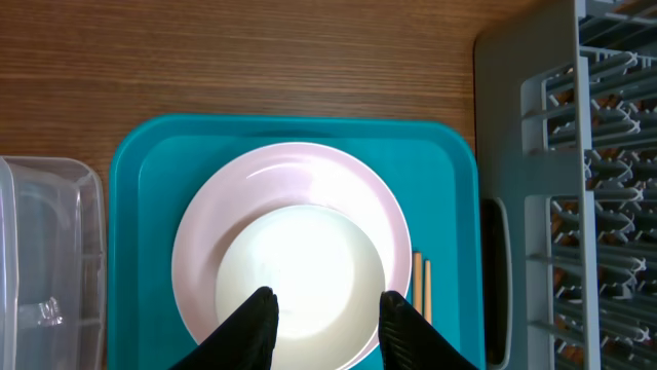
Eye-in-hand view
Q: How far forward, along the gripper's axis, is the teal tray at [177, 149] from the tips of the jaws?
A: About 17.5 centimeters.
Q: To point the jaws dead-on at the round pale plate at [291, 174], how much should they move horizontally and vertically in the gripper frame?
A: Move the gripper 3.0 centimeters left and 3.7 centimeters down.
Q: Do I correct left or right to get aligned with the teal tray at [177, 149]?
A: Looks like left.
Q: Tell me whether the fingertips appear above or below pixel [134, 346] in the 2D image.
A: The fingertips appear above pixel [134, 346] in the 2D image.
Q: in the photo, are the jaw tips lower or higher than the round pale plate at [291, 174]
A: In the photo, the jaw tips appear lower than the round pale plate at [291, 174].
